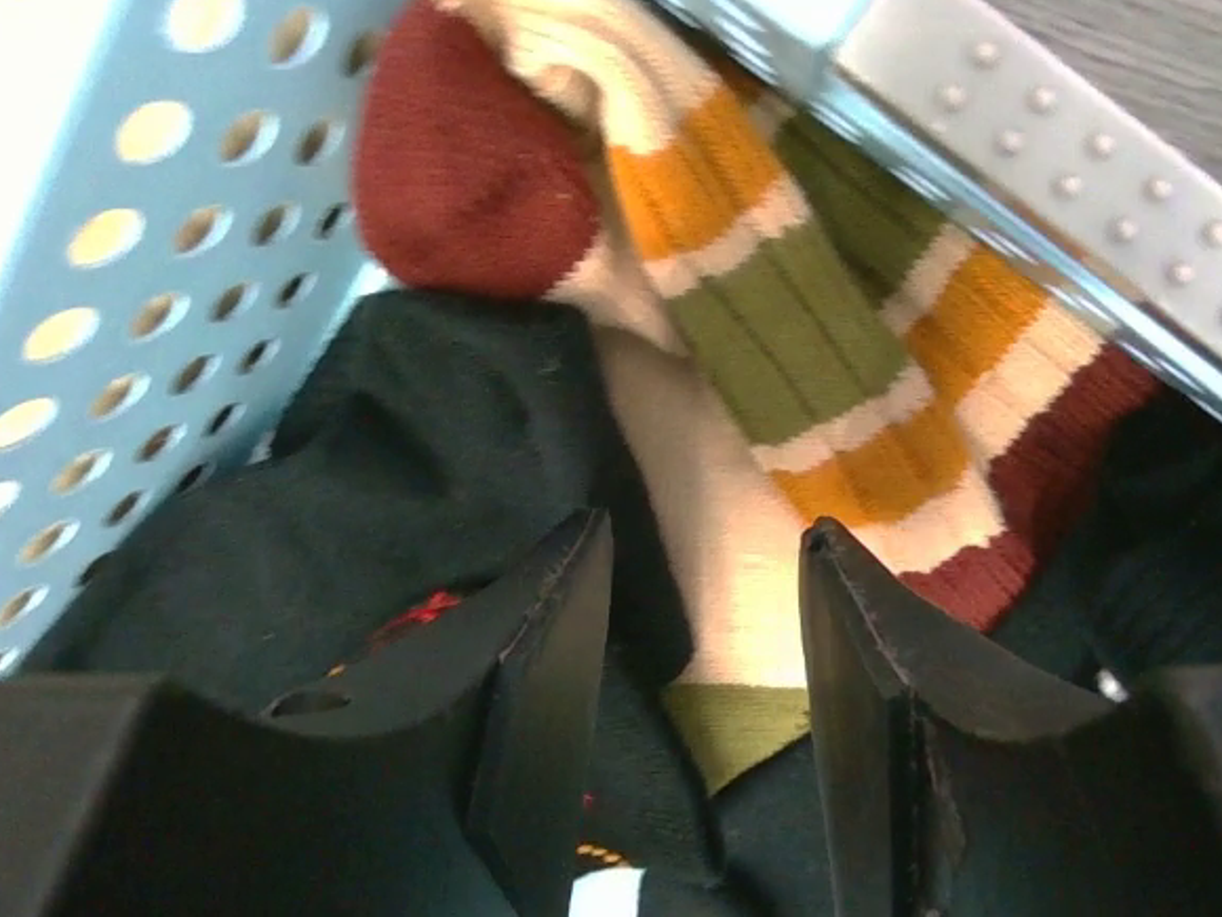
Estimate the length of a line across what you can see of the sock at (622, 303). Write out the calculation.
Real size ≈ 12.6 cm
Endpoints: (365, 109), (1012, 598)
Apparent size = √((1012 - 365)² + (598 - 109)²) = 811 px
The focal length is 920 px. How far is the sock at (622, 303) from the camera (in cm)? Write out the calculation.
Distance from the camera = focal length · real size / apparent size = 920 · 12.6 / 811 = 14.3 cm
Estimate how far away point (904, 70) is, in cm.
7.7
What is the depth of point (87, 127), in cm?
9.6
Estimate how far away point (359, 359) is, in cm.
15.3
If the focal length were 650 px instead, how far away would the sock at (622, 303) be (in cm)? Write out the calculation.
Distance from the camera = focal length · real size / apparent size = 650 · 12.6 / 811 = 10.1 cm
